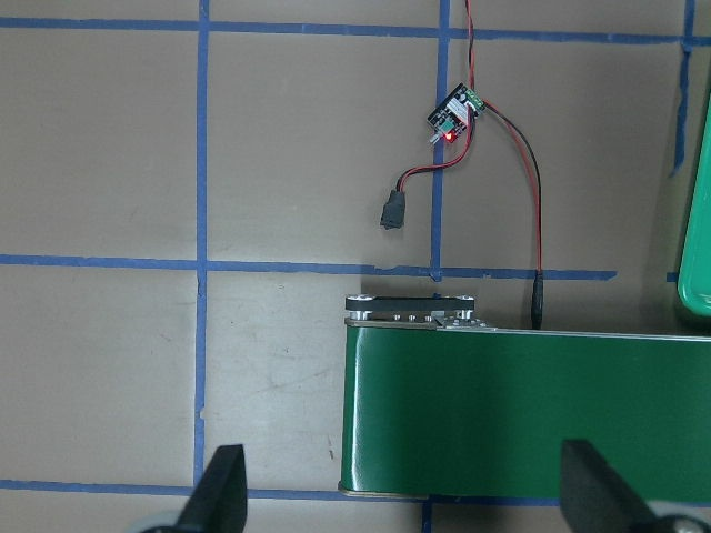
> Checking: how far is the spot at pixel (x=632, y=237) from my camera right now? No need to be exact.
53 centimetres
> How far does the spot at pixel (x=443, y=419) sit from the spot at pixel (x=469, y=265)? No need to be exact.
16 centimetres
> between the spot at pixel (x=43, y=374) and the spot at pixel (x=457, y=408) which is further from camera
The spot at pixel (x=43, y=374)
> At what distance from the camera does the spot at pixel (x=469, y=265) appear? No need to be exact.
53 centimetres
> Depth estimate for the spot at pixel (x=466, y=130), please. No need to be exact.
52 centimetres
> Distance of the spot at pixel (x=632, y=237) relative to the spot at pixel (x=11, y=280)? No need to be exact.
64 centimetres
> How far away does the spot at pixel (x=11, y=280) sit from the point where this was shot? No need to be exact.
53 centimetres
